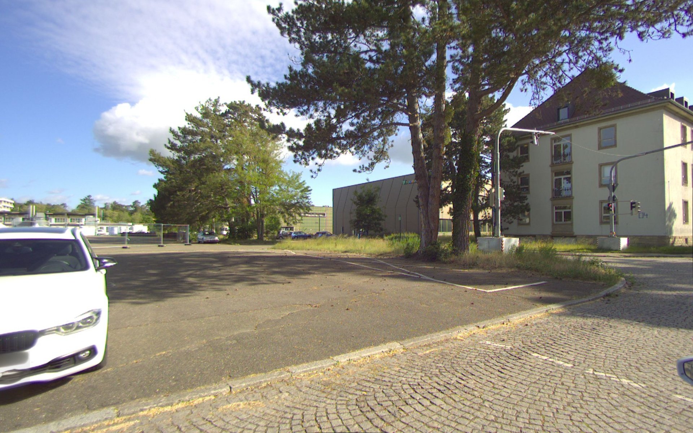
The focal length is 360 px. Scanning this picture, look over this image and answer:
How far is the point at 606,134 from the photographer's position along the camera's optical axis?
39259 mm

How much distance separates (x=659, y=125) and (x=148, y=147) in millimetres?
53252

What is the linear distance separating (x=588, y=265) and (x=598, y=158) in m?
29.6

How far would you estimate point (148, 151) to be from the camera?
4272 centimetres

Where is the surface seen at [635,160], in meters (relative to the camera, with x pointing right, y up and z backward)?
(25.83, 5.07, -32.11)

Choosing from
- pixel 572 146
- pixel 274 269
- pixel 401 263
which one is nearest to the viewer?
pixel 274 269

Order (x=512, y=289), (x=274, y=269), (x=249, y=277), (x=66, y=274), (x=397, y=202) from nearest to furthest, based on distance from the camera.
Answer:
(x=66, y=274), (x=512, y=289), (x=249, y=277), (x=274, y=269), (x=397, y=202)

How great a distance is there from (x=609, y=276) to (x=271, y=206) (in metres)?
38.0

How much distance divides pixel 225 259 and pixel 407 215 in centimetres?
4630

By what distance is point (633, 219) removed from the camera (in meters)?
32.2

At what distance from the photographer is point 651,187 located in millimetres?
31162

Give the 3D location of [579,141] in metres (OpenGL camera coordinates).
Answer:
(23.33, 7.60, -36.05)

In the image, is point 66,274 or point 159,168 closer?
point 66,274

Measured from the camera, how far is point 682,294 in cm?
814

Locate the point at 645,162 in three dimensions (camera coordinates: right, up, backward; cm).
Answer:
(2628, 479, -3153)

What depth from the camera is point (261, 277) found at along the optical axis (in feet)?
31.1

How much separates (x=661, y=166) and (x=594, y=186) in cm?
514

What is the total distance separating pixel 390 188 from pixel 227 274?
52.3 m

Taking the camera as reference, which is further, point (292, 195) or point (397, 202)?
point (397, 202)

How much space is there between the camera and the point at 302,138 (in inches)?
472

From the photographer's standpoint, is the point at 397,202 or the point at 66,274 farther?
the point at 397,202

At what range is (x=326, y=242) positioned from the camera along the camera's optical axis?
78.3ft

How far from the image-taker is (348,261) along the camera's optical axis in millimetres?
13241
